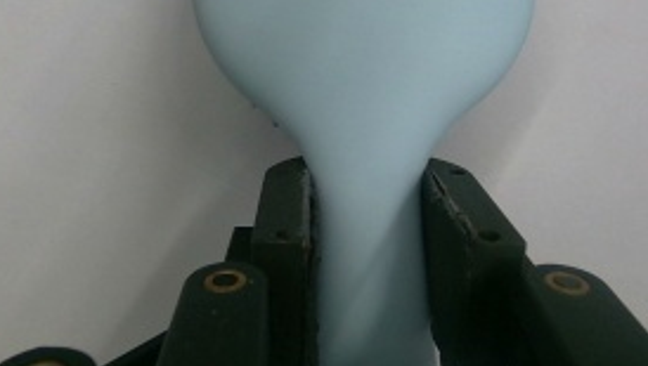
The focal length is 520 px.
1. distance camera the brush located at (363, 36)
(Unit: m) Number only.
0.087
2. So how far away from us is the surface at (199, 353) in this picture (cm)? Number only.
5.8
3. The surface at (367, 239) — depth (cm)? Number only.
9.2
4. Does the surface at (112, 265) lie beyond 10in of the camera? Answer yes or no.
No
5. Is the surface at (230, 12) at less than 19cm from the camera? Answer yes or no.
Yes
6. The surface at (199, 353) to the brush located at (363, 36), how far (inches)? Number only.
2.2
